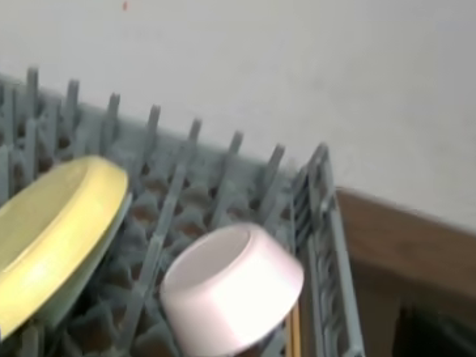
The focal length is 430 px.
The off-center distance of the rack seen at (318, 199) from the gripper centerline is 14 centimeters right.
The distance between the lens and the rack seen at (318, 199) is 47 centimeters.
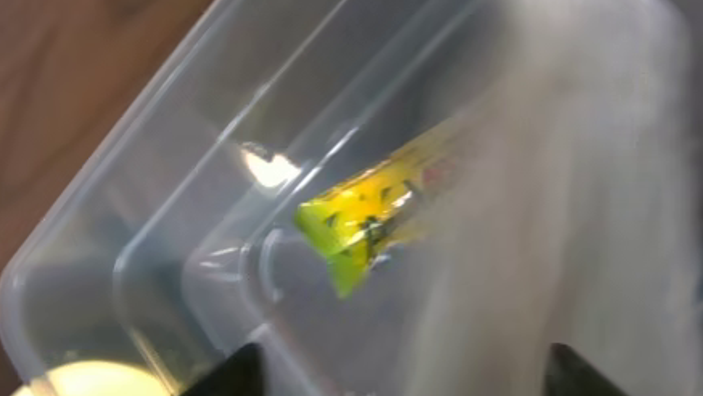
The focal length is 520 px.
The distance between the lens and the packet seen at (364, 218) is 19 centimeters.
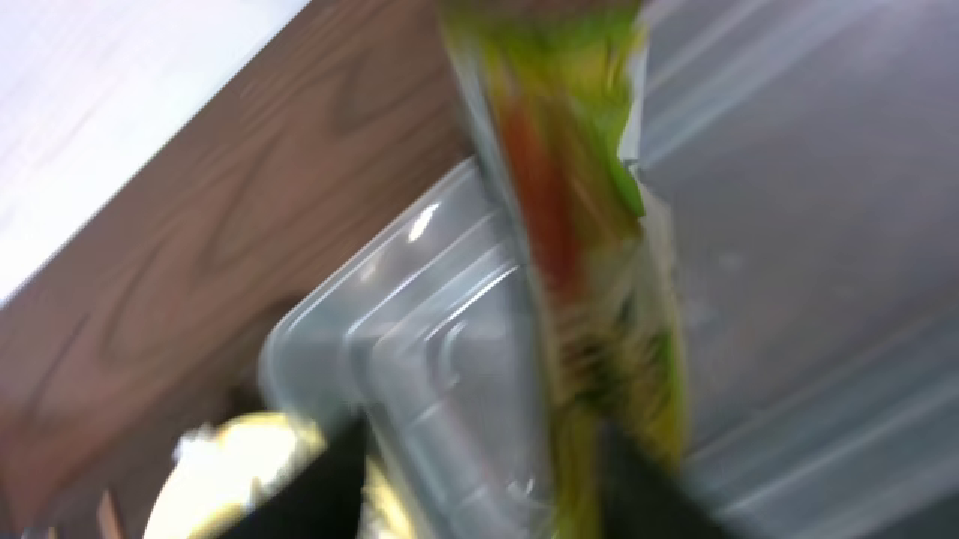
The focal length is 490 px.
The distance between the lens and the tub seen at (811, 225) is 20 centimeters.
